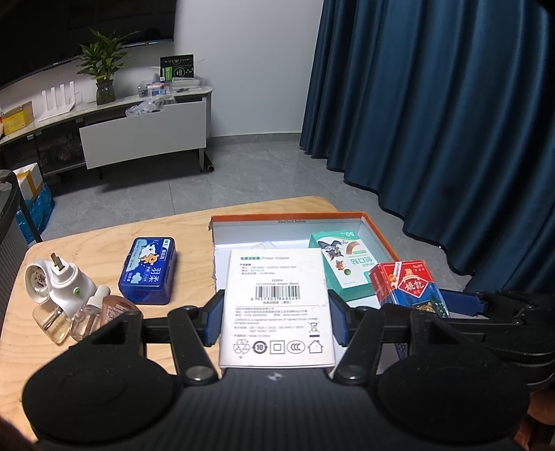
Of the surface at x=392, y=51 and the surface at x=63, y=189, the camera is farther from the surface at x=63, y=189.
distance from the surface at x=63, y=189 to the surface at x=392, y=51 is roughly 185.0 centimetres
The distance between the lens and the surface at x=172, y=295 is 28.5 centimetres.
The distance from the camera to the surface at x=438, y=233 comes out to 100.1 centimetres.
From where the picture was taken, the surface at x=242, y=335 is about 12.1 centimetres away.
